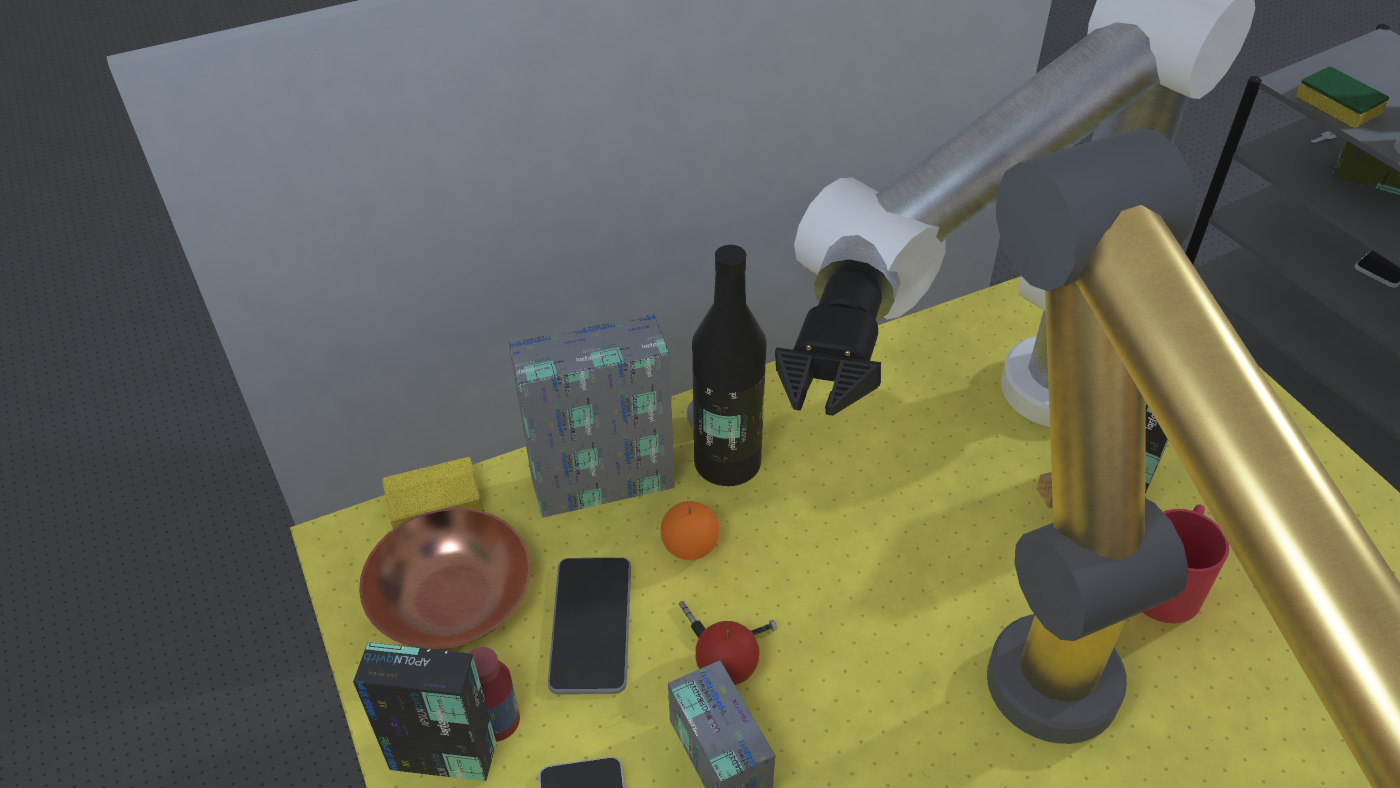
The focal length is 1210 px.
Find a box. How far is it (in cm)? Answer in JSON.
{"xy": [596, 413], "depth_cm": 122.5}
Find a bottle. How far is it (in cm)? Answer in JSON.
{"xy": [728, 379], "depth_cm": 122.5}
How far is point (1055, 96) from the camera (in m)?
1.093
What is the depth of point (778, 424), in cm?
141.1
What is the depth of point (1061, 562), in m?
0.984
